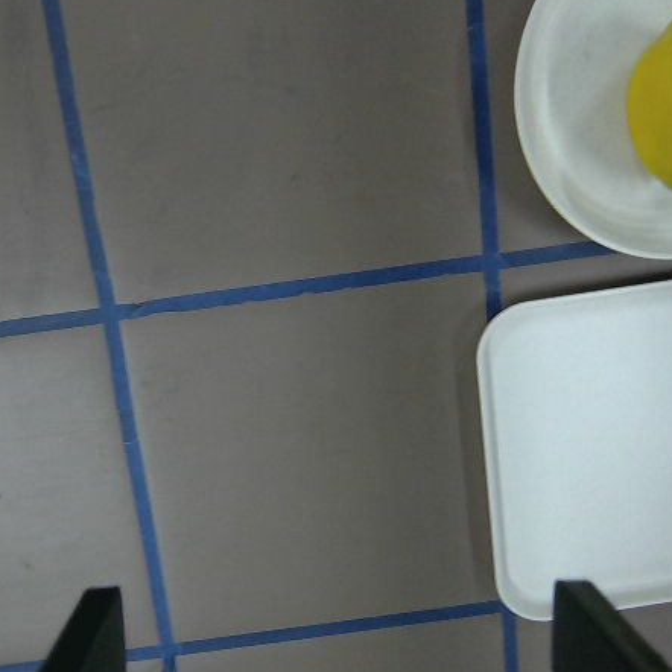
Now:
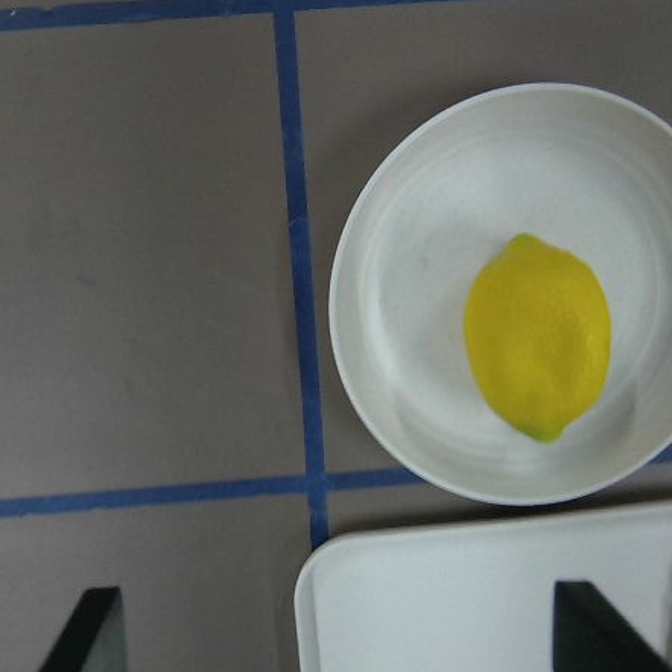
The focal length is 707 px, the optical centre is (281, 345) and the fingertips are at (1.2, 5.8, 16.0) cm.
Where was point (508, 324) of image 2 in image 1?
out of view
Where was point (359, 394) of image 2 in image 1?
[538, 170]
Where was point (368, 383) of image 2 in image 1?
[542, 165]
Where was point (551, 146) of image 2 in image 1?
out of view
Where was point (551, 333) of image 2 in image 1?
out of view
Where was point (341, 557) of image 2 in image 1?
[514, 324]
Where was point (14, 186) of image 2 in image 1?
[231, 9]
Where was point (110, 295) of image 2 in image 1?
[314, 103]
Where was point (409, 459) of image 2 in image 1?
[582, 226]
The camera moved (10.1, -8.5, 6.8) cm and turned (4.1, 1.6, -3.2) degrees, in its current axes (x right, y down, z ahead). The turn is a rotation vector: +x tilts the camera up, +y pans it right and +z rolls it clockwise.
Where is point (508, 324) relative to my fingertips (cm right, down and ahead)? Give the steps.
Match in image 1: out of view, so can't triangulate
Estimated depth ≈ 30.6 cm
Right of the camera = (x - centre x) * depth / focal length = (508 - 281) * 30.6 / 707 = 9.8 cm
Down from the camera = (y - centre y) * depth / focal length = (324 - 345) * 30.6 / 707 = -0.9 cm
Offset = (right, down, depth) - fingertips = (9.8, -0.9, 30.6) - (1.2, 5.8, 16.0) = (8.6, -6.7, 14.6) cm
Is that point where the fingertips would close? no
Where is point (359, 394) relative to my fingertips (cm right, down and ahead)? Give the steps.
Match in image 1: (538, 170)
Lens distortion: small
With the camera's turn undone = (538, 170) rotated by (-4.1, -1.6, 3.2) degrees = (520, 238)
Disparity in x = 520 - 359 = 161 px
Pixels from centre = 520 - 281 = 239 px
Depth = (focal length * move right - pixels from centre * move ahead) / disparity = (707 * 10.1 - 239 * 6.8) / 161 = (7140.7 - 1625.2) / 161 = 5515.5 / 161 = 34.3 cm
Right of the camera = (x - centre x) * depth / focal length = (359 - 281) * 34.3 / 707 = 3.8 cm
Down from the camera = (y - centre y) * depth / focal length = (394 - 345) * 34.3 / 707 = 2.4 cm
Offset = (right, down, depth) - fingertips = (3.8, 2.4, 34.3) - (1.2, 5.8, 16.0) = (2.6, -3.4, 18.3) cm
Is that point where the fingertips would close? no
